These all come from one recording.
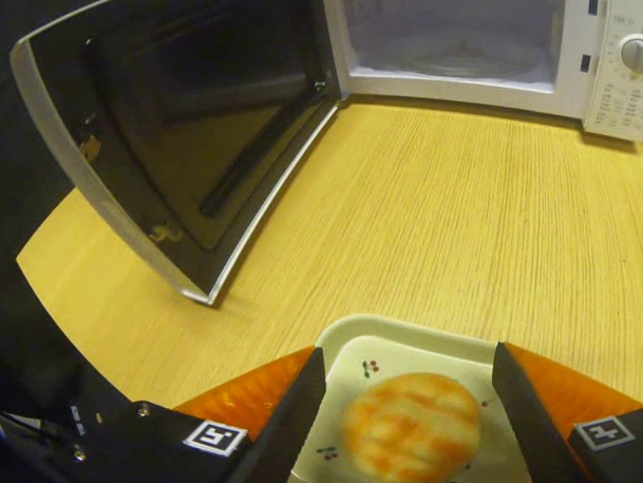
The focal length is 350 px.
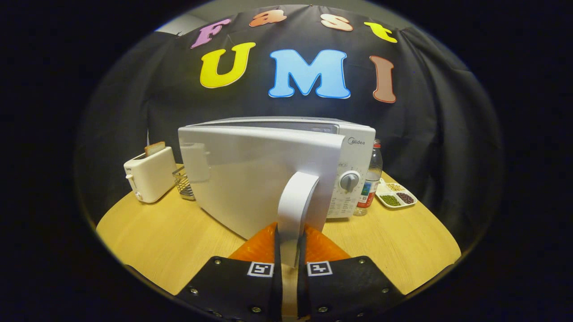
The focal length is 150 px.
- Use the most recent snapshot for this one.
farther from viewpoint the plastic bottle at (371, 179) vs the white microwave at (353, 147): the plastic bottle
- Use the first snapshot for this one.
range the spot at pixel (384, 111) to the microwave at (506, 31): 7.6 inches
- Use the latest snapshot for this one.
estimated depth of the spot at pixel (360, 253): 8.3 inches
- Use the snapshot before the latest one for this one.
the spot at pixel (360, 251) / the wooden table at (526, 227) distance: 5.4 inches
